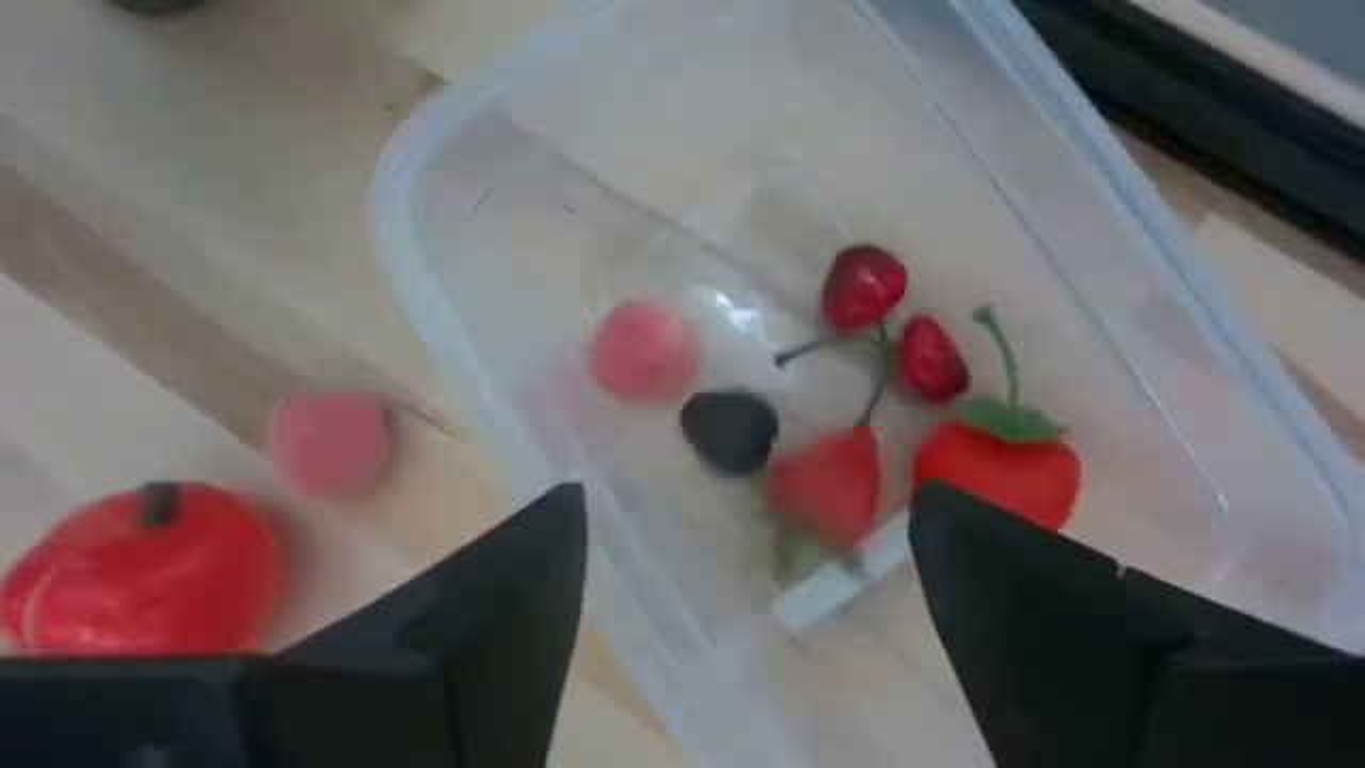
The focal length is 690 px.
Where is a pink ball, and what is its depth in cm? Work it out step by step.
Position in the image: (643, 346)
Edge pixels: (592, 338), (698, 365)
Apparent span = √((698 - 592)² + (365 - 338)²) = 109 px
True span ≈ 3.3 cm
Depth = focal length · true span / apparent span = 690 · 3.3 / 109 = 20.9 cm
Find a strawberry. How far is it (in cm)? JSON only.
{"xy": [830, 489], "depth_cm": 19.8}
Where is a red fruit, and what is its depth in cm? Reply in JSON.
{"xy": [148, 564], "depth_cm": 16.9}
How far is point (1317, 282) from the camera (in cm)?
20.1
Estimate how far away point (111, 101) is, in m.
0.229
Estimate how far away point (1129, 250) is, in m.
0.204
